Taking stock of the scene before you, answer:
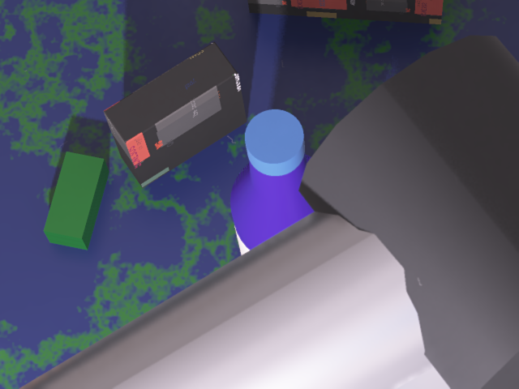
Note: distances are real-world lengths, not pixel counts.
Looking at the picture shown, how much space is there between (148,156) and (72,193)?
0.186 feet

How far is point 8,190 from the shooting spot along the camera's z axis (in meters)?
1.09

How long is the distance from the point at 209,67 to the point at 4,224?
177 millimetres

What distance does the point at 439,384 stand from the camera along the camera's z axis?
2.189 ft

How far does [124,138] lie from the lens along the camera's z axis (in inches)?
39.72

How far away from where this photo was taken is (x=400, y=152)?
57.5 cm

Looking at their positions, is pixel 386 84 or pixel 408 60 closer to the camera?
pixel 386 84

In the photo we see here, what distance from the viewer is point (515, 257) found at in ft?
1.82

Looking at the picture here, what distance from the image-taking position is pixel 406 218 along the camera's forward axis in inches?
22.53

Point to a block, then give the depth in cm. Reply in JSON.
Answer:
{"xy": [76, 200], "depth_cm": 105.6}

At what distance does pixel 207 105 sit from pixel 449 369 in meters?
0.48

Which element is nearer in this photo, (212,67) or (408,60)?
(212,67)

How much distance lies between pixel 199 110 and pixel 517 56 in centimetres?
22.3

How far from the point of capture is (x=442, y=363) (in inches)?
22.95

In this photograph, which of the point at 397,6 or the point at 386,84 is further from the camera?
the point at 397,6

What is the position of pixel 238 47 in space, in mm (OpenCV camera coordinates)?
(-14, -99, 1112)

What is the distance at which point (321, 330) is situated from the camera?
0.58 metres

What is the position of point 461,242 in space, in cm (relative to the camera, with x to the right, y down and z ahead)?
(6.9, 1.6, 56.3)
